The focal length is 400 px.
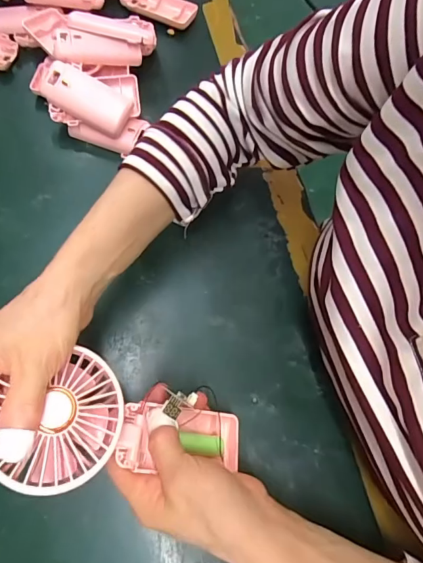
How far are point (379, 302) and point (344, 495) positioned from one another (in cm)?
18.1

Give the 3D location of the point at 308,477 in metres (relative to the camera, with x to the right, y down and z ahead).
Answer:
(0.076, 0.158, 0.347)

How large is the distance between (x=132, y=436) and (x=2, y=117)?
0.375 meters

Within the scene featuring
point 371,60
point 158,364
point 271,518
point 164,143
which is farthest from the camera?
point 158,364

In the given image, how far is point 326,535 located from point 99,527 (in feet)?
0.546

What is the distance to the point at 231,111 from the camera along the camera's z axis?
30.3cm

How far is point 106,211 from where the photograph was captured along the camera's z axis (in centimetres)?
26.4

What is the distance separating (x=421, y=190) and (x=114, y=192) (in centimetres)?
19.1

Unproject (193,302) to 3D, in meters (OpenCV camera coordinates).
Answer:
(-0.019, 0.018, 0.376)

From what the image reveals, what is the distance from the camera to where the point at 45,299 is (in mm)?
241

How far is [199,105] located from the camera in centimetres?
30.2

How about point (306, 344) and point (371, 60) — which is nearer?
point (371, 60)

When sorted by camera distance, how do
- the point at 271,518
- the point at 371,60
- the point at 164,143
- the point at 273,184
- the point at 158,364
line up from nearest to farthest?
the point at 371,60, the point at 271,518, the point at 164,143, the point at 158,364, the point at 273,184

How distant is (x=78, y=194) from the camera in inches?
15.38

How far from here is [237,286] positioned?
1.274 ft

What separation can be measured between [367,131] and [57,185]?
0.972 feet

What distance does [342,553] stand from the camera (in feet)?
0.900

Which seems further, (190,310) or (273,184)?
(273,184)

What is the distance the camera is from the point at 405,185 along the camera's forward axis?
239mm

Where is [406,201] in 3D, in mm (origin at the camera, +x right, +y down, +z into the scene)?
(112, -48, 242)

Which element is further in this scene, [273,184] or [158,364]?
[273,184]

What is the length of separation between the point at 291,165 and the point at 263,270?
103 millimetres

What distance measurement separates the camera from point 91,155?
0.411 m
